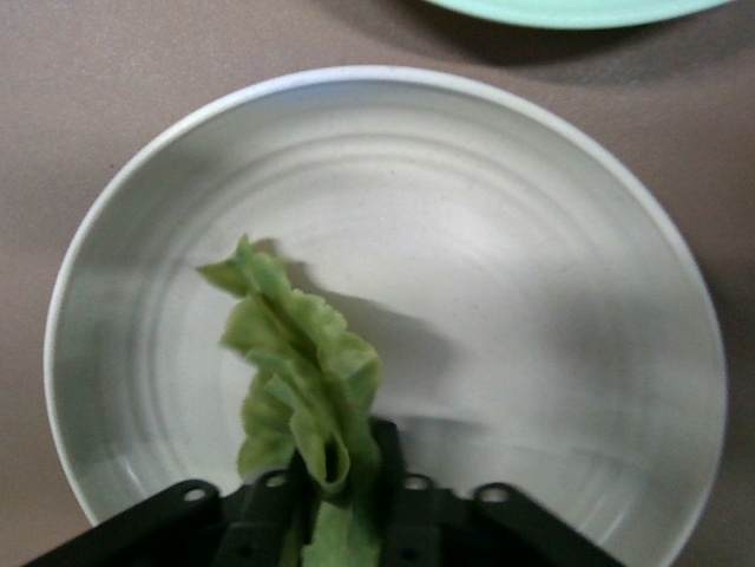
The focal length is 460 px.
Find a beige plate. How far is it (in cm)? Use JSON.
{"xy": [555, 331], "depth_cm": 14.0}
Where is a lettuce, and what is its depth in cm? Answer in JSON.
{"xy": [301, 396], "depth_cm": 12.1}
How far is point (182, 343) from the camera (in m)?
0.15
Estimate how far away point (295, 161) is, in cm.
13.2
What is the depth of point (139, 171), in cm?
12.0
